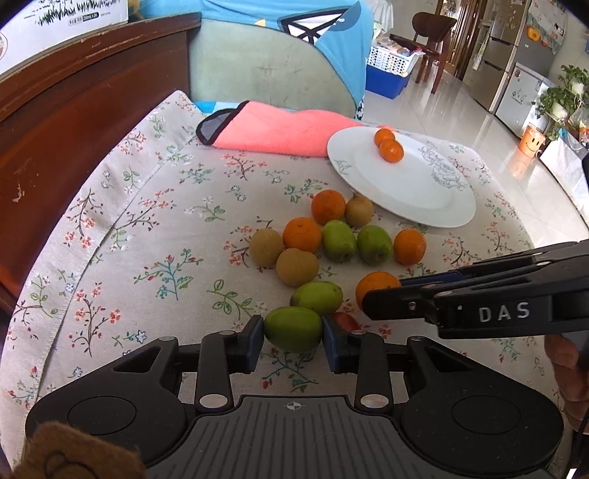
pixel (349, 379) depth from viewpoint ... 17 cm
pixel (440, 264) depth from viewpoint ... 24 cm
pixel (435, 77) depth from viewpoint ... 187 cm
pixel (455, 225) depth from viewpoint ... 26 cm
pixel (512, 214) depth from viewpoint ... 33 cm
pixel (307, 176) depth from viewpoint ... 30 cm
